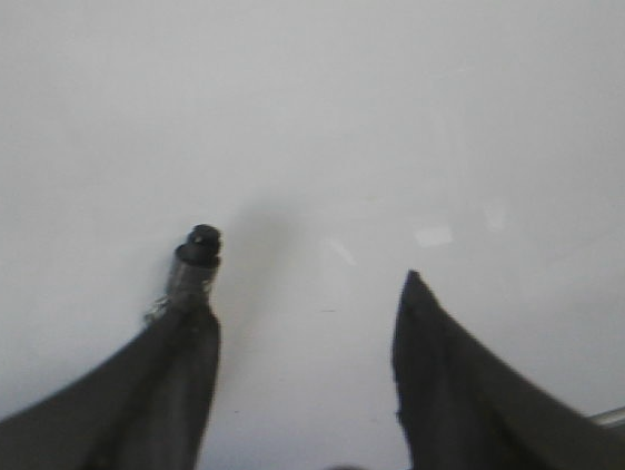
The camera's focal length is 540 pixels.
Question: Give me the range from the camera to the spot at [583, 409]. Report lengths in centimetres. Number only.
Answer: 41.1

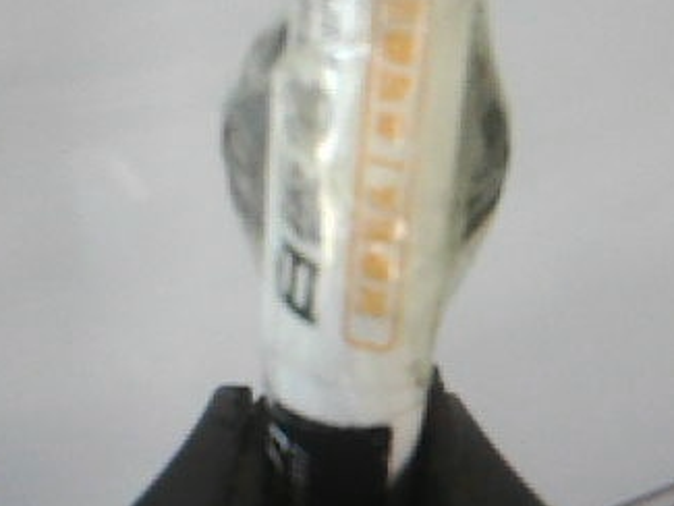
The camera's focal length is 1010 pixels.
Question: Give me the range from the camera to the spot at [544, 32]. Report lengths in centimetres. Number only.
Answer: 23.2

